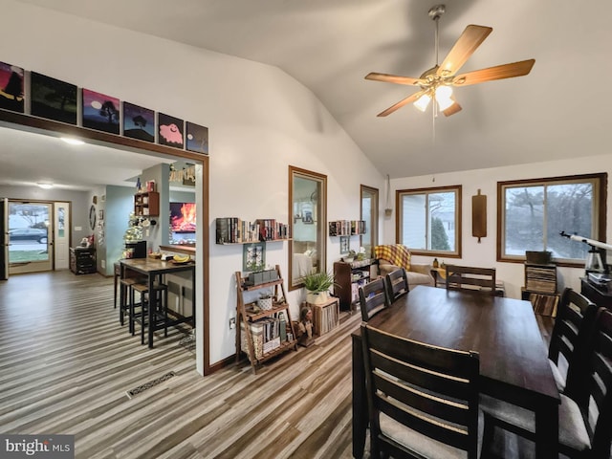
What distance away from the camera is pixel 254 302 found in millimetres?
2791

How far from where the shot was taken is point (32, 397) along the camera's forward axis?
2.07 metres

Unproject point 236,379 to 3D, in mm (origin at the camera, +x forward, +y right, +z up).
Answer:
(2340, -643, -1387)

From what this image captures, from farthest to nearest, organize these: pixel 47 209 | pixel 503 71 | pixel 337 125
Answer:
pixel 47 209
pixel 337 125
pixel 503 71

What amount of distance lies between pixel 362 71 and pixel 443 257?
3.76 meters

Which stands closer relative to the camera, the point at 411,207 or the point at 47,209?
the point at 411,207

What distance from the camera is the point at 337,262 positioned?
162 inches

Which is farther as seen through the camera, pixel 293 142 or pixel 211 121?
pixel 293 142

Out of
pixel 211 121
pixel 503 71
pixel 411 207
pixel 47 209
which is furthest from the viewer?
pixel 47 209

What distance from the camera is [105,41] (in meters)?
1.78

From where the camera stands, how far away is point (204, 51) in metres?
2.36

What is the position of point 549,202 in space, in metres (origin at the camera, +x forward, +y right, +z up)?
(4.14, 3.99, 0.45)

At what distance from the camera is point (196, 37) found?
216 centimetres

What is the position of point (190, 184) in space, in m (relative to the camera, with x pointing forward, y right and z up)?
(4.38, -2.00, 0.79)

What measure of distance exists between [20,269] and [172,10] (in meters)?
9.16

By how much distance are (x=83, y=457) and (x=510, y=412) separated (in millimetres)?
2441

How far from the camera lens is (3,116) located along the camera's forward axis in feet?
4.58

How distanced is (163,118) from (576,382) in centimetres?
324

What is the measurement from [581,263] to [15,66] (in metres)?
6.48

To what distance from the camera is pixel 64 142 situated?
3303mm

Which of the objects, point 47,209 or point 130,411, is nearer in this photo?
point 130,411

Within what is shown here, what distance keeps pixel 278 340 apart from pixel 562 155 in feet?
16.2

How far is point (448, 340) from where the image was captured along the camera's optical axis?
4.61ft
